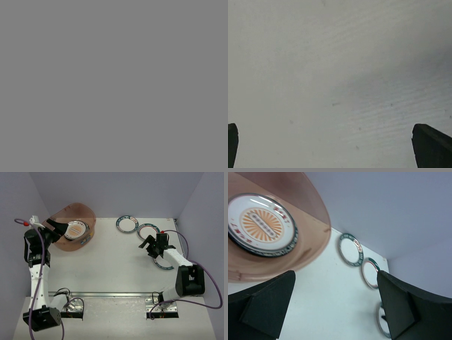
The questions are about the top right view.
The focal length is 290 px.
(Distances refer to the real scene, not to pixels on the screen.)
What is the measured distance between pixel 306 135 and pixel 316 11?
12.1cm

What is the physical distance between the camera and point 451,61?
0.652 feet

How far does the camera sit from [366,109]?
24.4 centimetres

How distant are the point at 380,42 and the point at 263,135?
0.583 feet

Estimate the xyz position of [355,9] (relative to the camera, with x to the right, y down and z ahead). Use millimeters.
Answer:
(11, -56, 223)

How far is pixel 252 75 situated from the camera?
0.303 m

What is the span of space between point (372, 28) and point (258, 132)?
0.184 metres

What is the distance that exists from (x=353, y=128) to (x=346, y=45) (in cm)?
7.3

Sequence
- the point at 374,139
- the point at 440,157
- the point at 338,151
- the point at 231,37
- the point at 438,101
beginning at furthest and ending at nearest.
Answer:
the point at 231,37, the point at 338,151, the point at 374,139, the point at 438,101, the point at 440,157

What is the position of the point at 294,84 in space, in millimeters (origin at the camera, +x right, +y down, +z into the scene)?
(-44, 0, 277)

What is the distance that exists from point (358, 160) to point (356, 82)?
74 mm

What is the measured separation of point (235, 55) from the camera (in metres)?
0.307

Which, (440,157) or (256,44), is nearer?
(440,157)

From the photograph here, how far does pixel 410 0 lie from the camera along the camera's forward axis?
0.200m

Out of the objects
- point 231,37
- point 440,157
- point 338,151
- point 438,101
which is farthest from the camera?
point 231,37

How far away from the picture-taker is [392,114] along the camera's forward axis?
0.233 meters

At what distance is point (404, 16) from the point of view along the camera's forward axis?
0.675 ft

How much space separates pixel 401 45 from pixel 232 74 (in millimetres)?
194

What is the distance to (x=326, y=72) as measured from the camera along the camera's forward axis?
0.254 metres

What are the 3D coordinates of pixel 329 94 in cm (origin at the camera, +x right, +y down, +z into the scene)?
(-0.9, 0.9, 25.9)

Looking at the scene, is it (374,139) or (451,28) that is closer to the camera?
(451,28)

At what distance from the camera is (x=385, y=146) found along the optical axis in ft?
0.804
